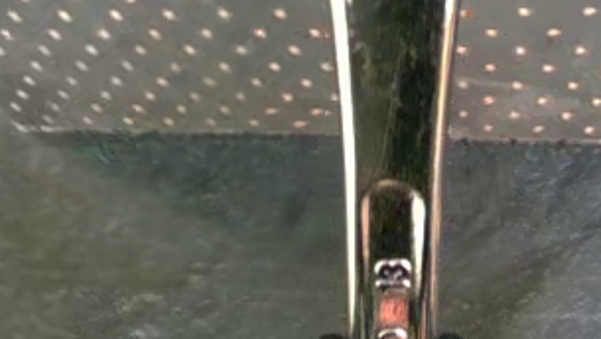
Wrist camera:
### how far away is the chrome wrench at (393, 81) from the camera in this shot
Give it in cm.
7.0 centimetres

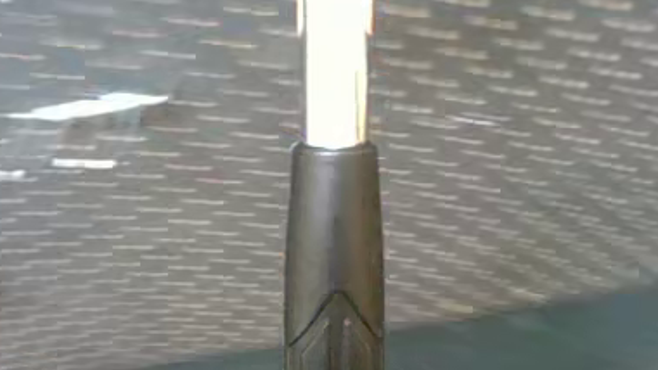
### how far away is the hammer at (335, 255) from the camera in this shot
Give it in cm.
8.3 centimetres

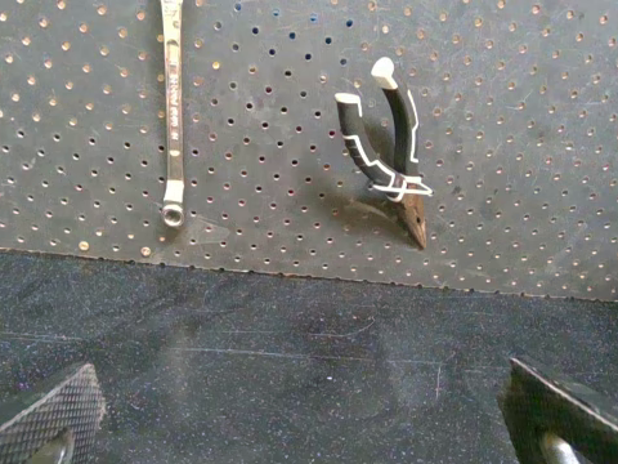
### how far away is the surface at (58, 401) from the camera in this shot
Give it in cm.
7.7 centimetres

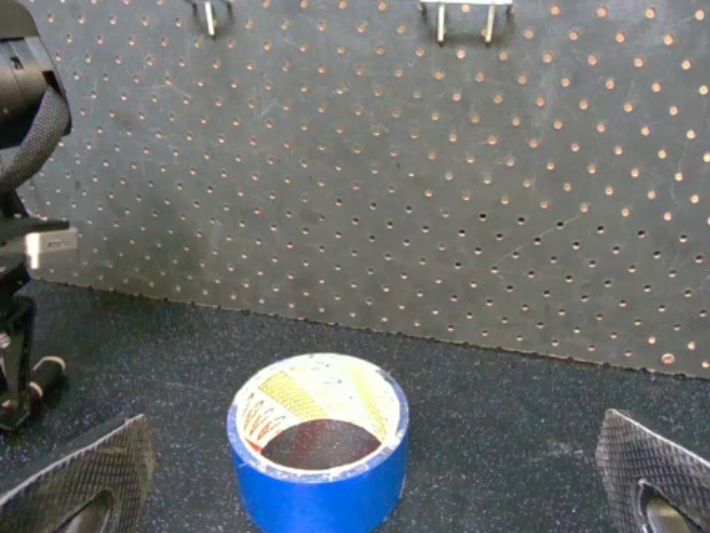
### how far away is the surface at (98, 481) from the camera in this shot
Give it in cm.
8.0 centimetres

